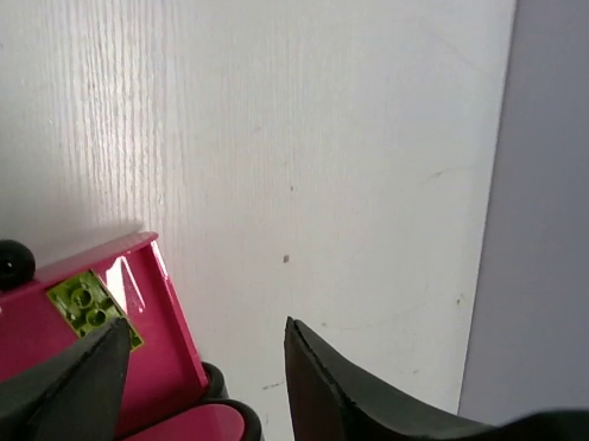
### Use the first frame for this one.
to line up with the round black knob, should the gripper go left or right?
Left.

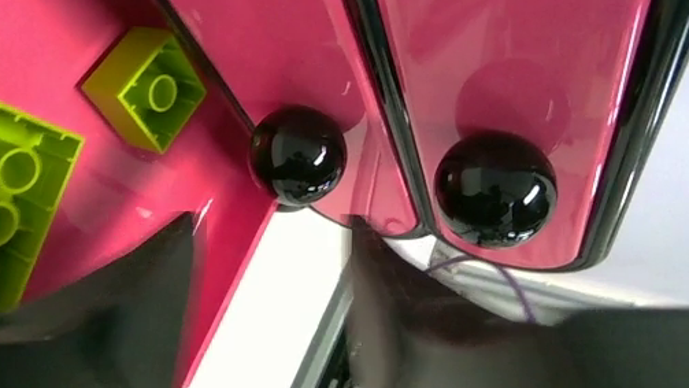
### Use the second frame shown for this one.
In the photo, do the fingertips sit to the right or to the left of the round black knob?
Left.

